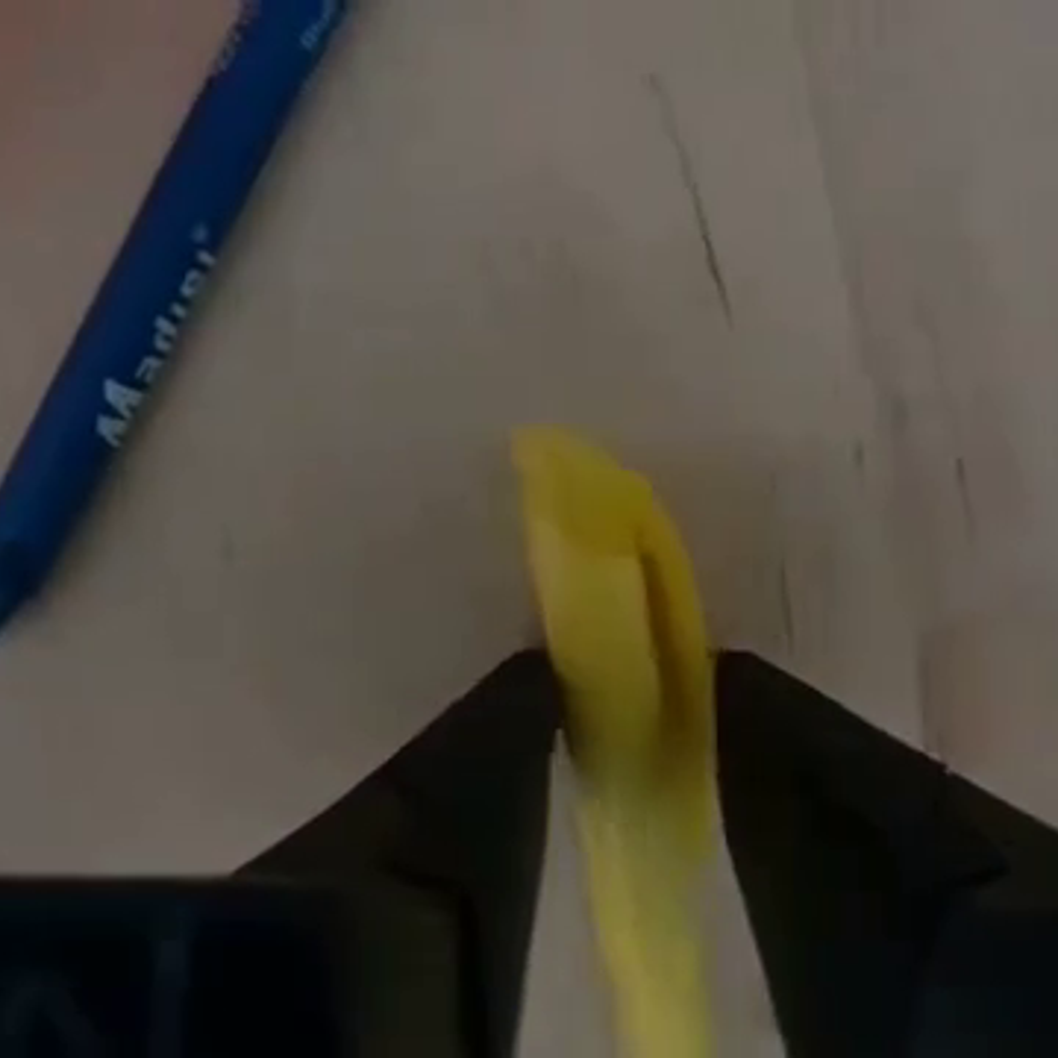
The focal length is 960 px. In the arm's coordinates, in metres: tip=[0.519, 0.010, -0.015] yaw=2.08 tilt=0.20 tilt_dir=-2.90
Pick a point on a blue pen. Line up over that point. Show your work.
Blue pen: at (130, 327)
Going straight down, the gripper lands at: (646, 703)
Gap right in the picture ≈ -0.047 m
Gap up in the picture ≈ 0.041 m
Picture right, in the arm's axes = (cos(yaw), sin(yaw)) = (cos(2.08), sin(2.08)) = (-0.487, 0.873)
Picture up, in the arm's axes = (-sin(yaw), cos(yaw)) = (-0.873, -0.487)
Move = gap right × picture right + gap up × picture up = -0.047 × (-0.487, 0.873) + 0.041 × (-0.873, -0.487) = (-0.013, -0.061) m
Goal = tip + move = (0.519, 0.010) + (-0.013, -0.061) = (0.506, -0.051) m
Length of the move = √((-0.013)² + (-0.061)²) = 0.062 m
Already lined up (within 0.02 m)? 0.062 ≥ 0.02, so no
